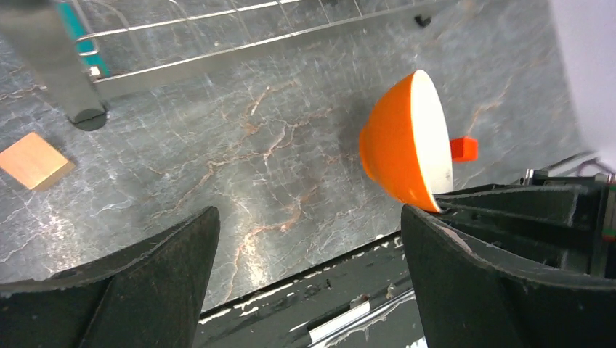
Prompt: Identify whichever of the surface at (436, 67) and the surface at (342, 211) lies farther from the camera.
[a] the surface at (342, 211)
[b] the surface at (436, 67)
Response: [b]

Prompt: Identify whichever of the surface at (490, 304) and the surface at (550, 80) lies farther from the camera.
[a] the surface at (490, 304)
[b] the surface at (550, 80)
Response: [b]

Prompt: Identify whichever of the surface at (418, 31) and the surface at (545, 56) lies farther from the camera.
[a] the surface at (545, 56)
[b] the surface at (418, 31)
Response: [a]

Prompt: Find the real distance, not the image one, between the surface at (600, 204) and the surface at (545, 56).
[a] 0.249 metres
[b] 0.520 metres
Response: [b]

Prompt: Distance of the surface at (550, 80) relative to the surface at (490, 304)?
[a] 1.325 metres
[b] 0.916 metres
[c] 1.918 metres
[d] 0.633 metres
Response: [d]

